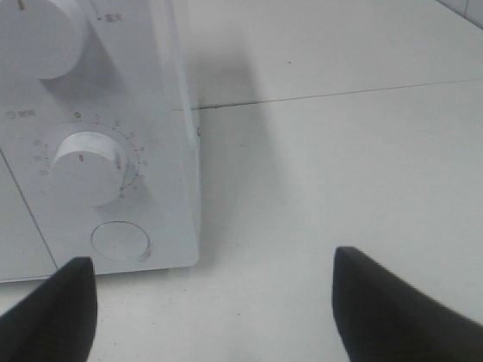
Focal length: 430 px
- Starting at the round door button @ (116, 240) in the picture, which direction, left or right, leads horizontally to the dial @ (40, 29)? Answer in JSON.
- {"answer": "left"}
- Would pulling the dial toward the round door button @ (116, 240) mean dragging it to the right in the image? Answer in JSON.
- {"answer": "yes"}
